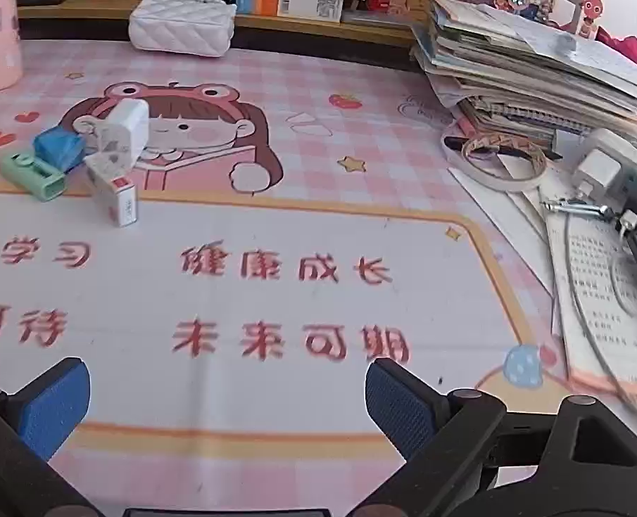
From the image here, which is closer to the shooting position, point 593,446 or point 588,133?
point 593,446

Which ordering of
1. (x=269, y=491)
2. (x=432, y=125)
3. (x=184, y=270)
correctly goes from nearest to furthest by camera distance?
(x=269, y=491)
(x=184, y=270)
(x=432, y=125)

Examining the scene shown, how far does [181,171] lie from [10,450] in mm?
363

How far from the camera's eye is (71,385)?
0.355 feet

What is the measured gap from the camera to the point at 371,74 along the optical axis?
0.66 meters

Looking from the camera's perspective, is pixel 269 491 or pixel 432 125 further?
pixel 432 125

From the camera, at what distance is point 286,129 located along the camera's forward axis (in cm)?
49.1

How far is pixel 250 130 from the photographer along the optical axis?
48.0 centimetres

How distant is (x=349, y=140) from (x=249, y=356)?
0.919 feet

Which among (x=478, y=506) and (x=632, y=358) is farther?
(x=632, y=358)

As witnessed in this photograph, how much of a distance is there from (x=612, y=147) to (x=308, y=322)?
0.39 m

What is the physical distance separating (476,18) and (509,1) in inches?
9.41

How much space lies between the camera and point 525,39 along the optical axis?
47.0 centimetres

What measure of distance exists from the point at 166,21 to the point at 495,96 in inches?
15.26

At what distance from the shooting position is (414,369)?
0.30m

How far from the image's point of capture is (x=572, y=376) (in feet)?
1.01

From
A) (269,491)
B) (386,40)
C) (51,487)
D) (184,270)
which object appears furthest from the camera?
(386,40)

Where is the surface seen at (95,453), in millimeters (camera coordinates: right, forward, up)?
(-101, 219, -93)

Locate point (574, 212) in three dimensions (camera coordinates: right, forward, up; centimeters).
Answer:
(23.7, 44.0, 3.9)

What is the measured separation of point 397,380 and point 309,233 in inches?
10.32

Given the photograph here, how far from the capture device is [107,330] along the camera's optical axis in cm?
27.6

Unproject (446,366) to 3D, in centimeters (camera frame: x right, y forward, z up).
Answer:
(7.8, 30.5, -6.4)

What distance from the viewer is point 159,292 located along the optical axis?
0.30 meters
